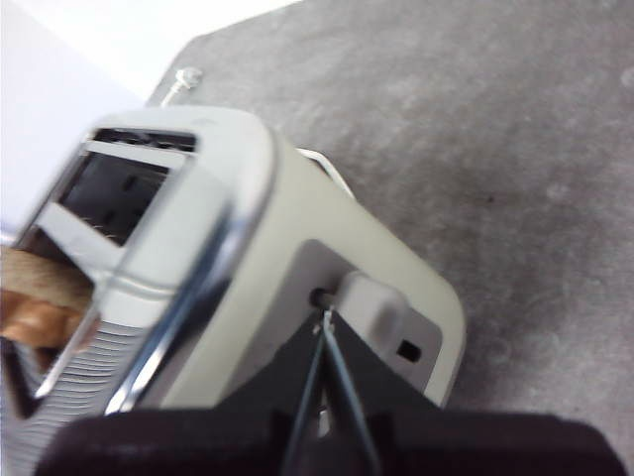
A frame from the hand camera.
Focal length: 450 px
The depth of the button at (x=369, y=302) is 15 cm.
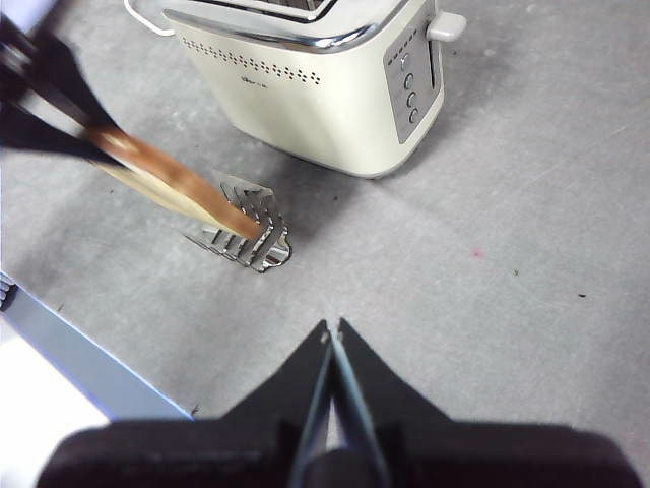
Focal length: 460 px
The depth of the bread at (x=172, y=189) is 31 cm.
